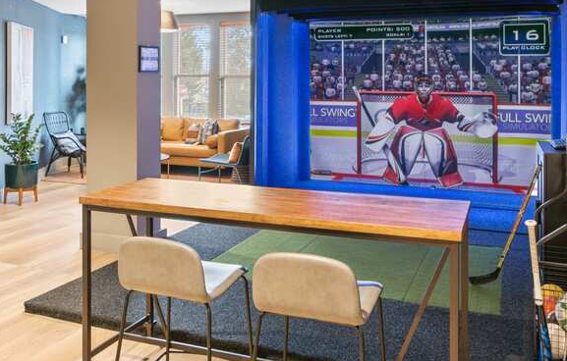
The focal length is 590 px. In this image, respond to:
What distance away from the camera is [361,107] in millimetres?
7792

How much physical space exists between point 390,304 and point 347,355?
2.90ft

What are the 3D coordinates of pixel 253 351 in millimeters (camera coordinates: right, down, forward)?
(-135, 762, 2621)

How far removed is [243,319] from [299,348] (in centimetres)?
55

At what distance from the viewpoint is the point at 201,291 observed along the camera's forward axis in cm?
254

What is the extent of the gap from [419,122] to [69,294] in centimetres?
494

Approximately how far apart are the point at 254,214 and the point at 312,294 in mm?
483

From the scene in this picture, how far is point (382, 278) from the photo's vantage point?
4577 mm

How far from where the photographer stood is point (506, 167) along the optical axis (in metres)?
7.15

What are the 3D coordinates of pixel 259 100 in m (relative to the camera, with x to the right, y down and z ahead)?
(-0.30, -1.04, 7.63)

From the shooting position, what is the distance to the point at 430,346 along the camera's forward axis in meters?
3.25

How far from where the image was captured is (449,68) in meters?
7.27

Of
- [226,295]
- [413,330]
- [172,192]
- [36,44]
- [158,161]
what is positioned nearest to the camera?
[413,330]

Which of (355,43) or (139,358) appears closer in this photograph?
(139,358)

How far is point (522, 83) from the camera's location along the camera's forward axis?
274 inches

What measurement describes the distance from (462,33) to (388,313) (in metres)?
4.53

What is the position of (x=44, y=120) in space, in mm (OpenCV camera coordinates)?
(-3904, -988, 9685)

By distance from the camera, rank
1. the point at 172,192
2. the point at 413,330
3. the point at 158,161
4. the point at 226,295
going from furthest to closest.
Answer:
the point at 158,161 → the point at 226,295 → the point at 172,192 → the point at 413,330

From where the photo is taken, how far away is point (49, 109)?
9975 mm

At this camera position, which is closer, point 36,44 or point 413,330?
point 413,330

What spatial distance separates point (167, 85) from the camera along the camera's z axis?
37.1 feet

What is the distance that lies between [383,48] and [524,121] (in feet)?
6.38

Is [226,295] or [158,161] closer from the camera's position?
[226,295]
